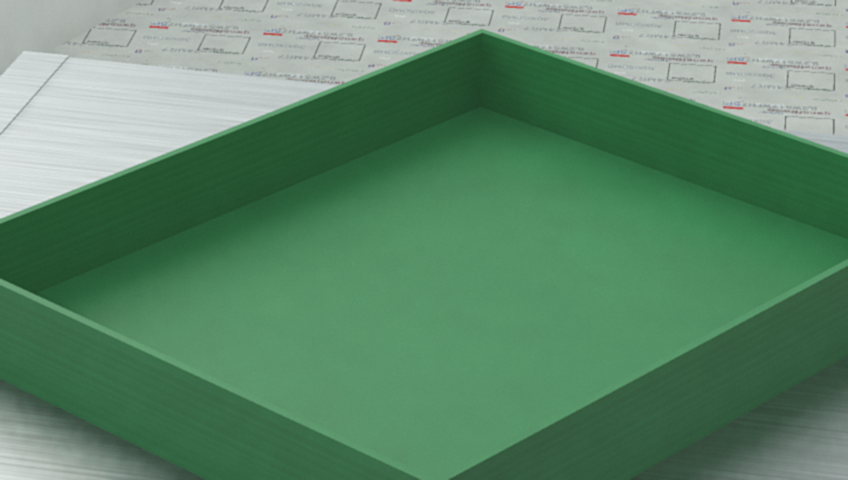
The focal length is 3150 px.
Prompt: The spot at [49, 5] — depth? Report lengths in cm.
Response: 477 cm

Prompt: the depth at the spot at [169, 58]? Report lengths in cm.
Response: 477 cm

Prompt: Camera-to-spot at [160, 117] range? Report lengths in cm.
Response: 97 cm

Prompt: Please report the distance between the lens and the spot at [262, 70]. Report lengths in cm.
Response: 474 cm

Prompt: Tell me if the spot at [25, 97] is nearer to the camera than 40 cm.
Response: Nope

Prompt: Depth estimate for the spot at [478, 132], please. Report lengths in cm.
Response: 96 cm

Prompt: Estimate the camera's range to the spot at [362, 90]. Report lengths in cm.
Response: 93 cm

